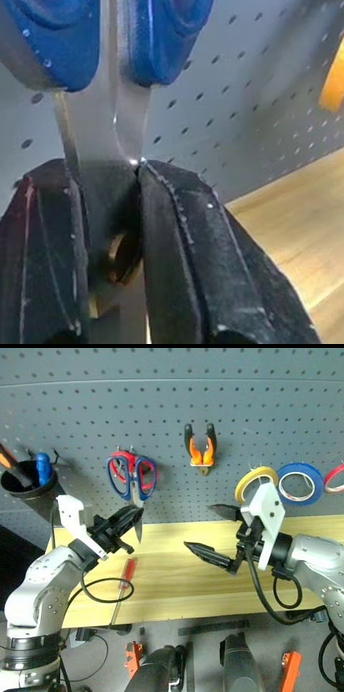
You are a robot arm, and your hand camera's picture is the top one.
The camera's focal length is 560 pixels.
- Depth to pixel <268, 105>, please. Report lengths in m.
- 0.390 m or so.
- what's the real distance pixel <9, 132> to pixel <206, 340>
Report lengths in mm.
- It comes to 174 mm.
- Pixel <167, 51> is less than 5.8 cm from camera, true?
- no
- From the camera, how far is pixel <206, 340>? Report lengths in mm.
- About 69 mm.
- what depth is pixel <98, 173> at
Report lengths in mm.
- Approximately 96 mm.
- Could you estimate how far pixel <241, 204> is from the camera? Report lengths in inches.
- Roughly 18.0 in.
